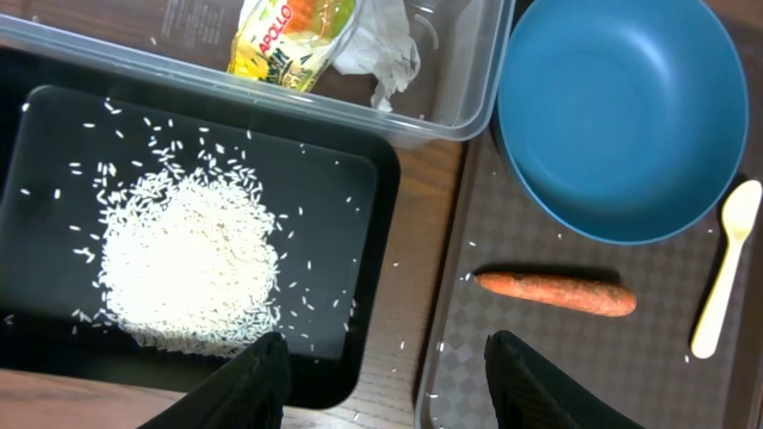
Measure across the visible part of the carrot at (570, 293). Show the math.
Physical size ≈ 12.7 cm
Edges: (477, 279), (636, 303)
Size in pixels = √((636 - 477)² + (303 - 279)²) = 161 px
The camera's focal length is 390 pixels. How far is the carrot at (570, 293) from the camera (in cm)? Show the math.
Depth = focal length · physical size / size in pixels = 390 · 12.7 / 161 = 30.8 cm
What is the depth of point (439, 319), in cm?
30.3
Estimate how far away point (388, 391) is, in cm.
30.1
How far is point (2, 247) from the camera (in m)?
0.26
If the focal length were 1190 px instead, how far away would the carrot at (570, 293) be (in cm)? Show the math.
Depth = focal length · physical size / size in pixels = 1190 · 12.7 / 161 = 93.9 cm
